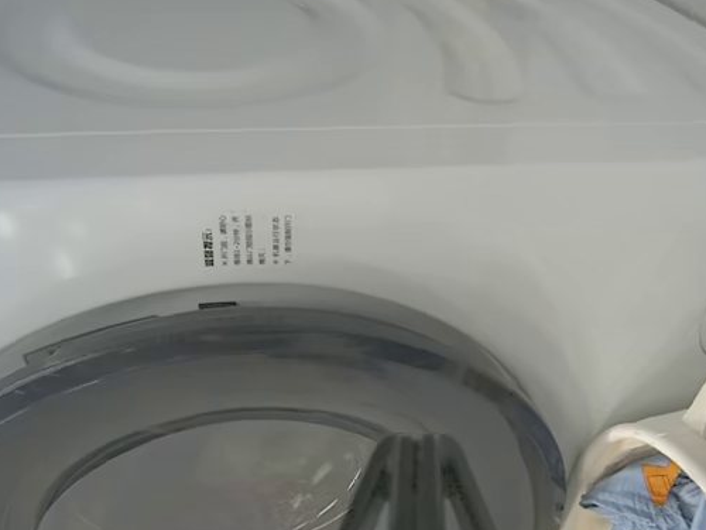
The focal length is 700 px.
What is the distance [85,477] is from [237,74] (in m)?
0.282

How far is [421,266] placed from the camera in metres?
0.415

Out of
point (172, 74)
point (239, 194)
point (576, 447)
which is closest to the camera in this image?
point (239, 194)

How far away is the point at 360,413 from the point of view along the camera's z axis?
44.7cm

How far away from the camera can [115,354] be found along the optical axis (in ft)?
1.215

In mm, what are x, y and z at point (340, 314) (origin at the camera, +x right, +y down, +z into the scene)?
(-7, 28, 388)

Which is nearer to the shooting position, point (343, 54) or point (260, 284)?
point (260, 284)

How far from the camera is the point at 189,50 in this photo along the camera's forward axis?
1.557 ft

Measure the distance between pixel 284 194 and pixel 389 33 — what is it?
0.709ft

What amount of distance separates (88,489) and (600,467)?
38.1 cm

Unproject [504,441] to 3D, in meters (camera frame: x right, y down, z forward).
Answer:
(0.102, 0.120, 0.455)

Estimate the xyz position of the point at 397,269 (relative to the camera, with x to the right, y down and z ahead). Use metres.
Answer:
(0.026, 0.004, 0.413)

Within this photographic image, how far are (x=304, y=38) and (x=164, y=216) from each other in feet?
0.648

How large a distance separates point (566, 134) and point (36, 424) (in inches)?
13.84

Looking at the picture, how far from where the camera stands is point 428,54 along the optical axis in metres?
0.508

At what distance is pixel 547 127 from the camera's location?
1.398 ft

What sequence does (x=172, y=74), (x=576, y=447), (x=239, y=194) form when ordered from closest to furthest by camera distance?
(x=239, y=194)
(x=172, y=74)
(x=576, y=447)

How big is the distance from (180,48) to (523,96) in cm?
22.2

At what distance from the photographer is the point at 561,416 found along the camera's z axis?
1.669 ft

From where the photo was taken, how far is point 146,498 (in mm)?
511

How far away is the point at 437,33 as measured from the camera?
546 mm

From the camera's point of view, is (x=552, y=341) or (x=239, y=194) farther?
(x=552, y=341)

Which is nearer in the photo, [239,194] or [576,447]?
[239,194]
